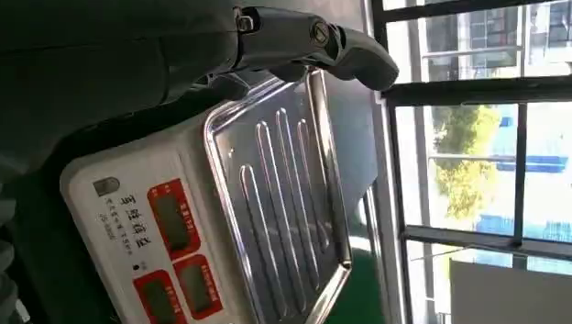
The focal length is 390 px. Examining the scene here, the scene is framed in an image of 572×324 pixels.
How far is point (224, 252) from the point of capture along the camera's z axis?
356mm

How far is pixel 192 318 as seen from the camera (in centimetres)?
35.2

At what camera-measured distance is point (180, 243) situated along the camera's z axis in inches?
13.11

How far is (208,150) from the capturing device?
325 millimetres

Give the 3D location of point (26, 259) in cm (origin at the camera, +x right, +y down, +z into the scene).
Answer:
(-17.8, 6.7, 27.0)

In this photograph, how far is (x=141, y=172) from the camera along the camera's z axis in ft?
0.999

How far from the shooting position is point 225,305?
0.367 m

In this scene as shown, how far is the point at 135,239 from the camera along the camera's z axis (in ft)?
1.032

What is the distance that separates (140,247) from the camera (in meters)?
0.318

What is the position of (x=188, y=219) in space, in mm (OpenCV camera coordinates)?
(-82, 48, 332)

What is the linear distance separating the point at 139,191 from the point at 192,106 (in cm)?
10.6

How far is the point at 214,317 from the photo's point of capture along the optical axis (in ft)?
1.194

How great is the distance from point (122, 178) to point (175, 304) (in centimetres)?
12.2

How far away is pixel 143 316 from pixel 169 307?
0.021 meters

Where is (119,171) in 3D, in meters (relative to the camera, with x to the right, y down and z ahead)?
(-0.125, 0.007, 0.297)
